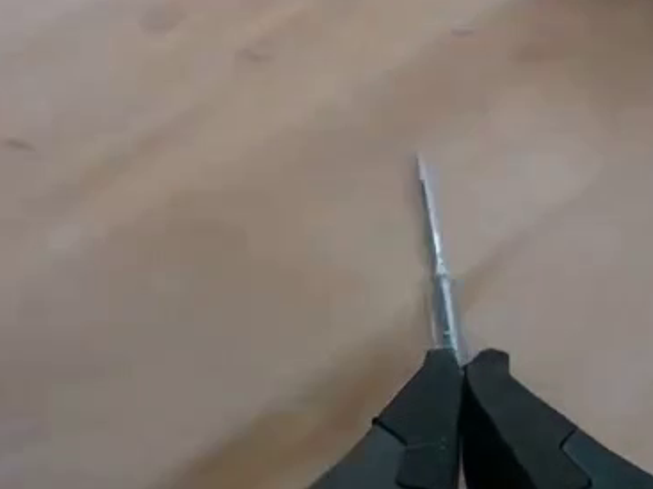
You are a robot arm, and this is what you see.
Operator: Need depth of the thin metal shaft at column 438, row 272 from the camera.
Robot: Approximately 11.1 centimetres
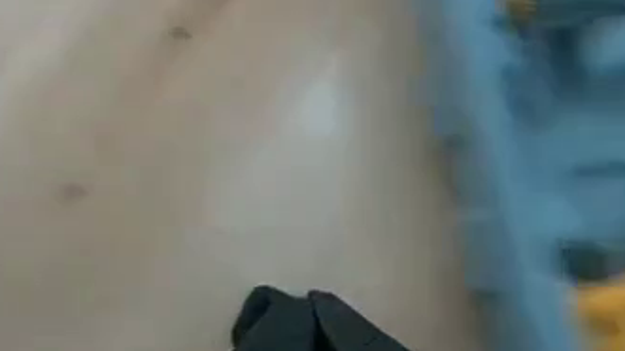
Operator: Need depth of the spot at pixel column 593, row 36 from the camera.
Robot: Approximately 12.5 centimetres
